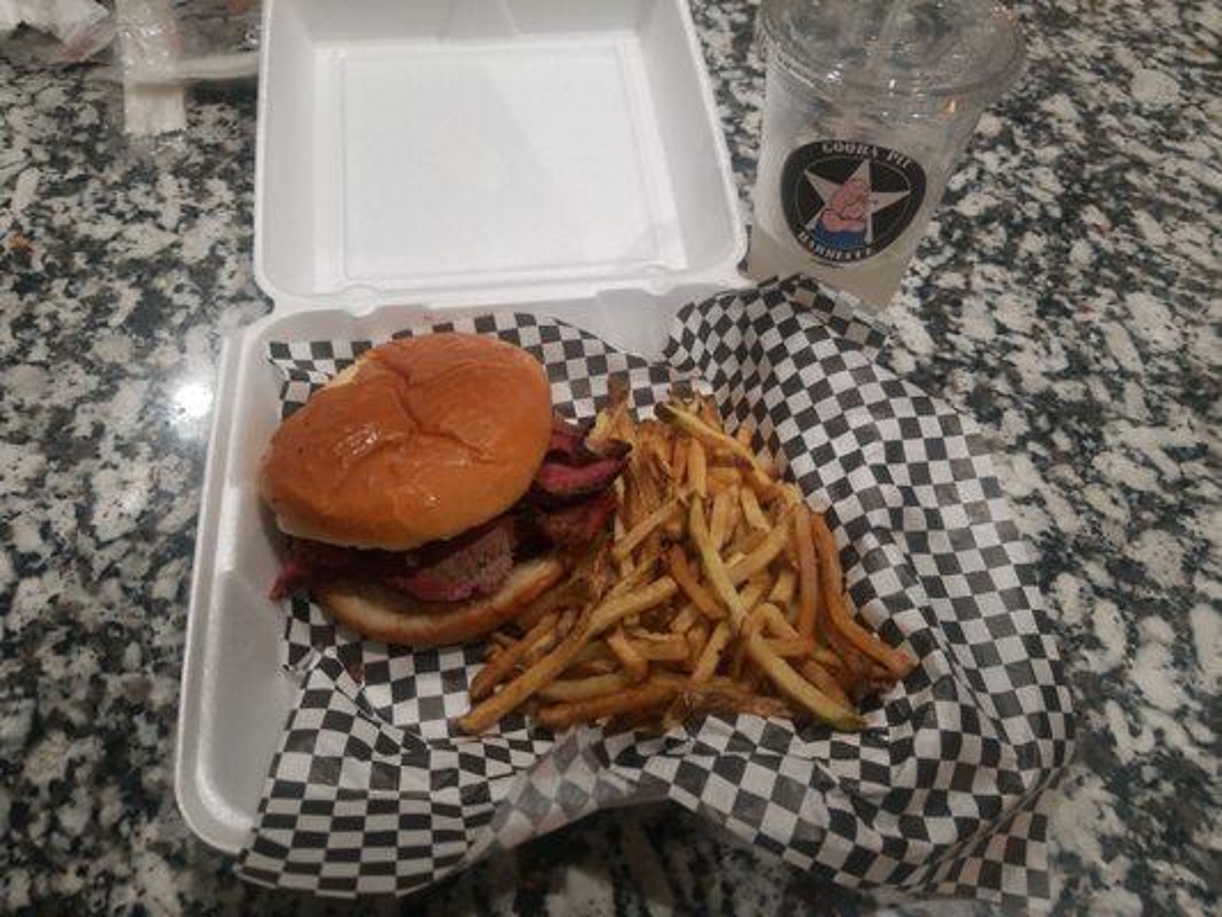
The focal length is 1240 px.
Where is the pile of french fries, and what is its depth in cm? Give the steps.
Pixel: (688, 597)
Edge pixels: (478, 675), (835, 551)
Apparent size = sqrt((835 - 478)^2 + (675 - 551)^2) = 378 px
True size: about 13.2 cm
Distance = focal length * true size / apparent size = 1240 * 13.2 / 378 = 43.3 cm
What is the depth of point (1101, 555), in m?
0.50
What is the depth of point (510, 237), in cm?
58.3
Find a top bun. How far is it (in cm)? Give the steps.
Pixel: (411, 443)
Edge pixels: (269, 503), (549, 388)
Apparent size = sqrt((549 - 269)^2 + (503 - 388)^2) = 303 px
True size: about 10.6 cm
Distance = focal length * true size / apparent size = 1240 * 10.6 / 303 = 43.4 cm
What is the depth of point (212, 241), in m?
0.60
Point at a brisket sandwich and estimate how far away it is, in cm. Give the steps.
Pixel: (434, 489)
Edge pixels: (283, 526), (622, 448)
Apparent size = sqrt((622 - 283)^2 + (526 - 448)^2) = 348 px
True size: about 12.4 cm
Distance = focal length * true size / apparent size = 1240 * 12.4 / 348 = 44.2 cm
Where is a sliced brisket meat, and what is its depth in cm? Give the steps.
Pixel: (491, 544)
Edge pixels: (271, 594), (624, 466)
Apparent size = sqrt((624 - 271)^2 + (594 - 466)^2) = 375 px
True size: about 13.6 cm
Distance = focal length * true size / apparent size = 1240 * 13.6 / 375 = 45.0 cm
